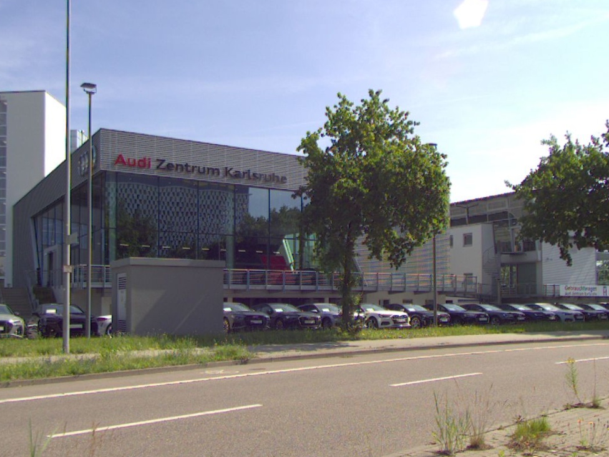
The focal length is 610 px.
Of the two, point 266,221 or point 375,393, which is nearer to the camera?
point 375,393

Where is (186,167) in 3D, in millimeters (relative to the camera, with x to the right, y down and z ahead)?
(-7720, -3824, 40062)

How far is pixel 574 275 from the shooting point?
6295 centimetres

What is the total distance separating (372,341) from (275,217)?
4344 centimetres

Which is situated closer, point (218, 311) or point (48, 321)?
point (48, 321)

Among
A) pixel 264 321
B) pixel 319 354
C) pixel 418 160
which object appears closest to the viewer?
pixel 319 354

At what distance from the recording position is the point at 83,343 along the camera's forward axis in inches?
661

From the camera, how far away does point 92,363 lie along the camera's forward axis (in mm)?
12716

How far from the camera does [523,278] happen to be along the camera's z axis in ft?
196

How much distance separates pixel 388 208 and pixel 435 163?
99.2 inches

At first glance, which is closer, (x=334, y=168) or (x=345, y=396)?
(x=345, y=396)

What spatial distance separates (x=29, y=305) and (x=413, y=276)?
29.4 m

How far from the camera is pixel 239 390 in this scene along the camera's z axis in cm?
960

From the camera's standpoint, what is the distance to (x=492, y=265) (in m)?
63.6

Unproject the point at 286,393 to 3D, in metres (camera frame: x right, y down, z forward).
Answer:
(-0.28, 2.41, 9.17)

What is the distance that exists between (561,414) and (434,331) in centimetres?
1739

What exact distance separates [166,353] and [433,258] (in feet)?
132

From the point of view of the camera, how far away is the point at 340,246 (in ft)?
75.2

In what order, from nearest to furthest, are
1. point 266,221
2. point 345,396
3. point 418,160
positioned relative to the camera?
point 345,396 → point 418,160 → point 266,221

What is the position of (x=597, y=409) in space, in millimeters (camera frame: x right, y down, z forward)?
(3136, 1882, 6735)

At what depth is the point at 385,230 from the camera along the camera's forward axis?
26.2 metres

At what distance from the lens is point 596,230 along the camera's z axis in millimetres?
32015

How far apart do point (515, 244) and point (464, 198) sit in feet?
25.5
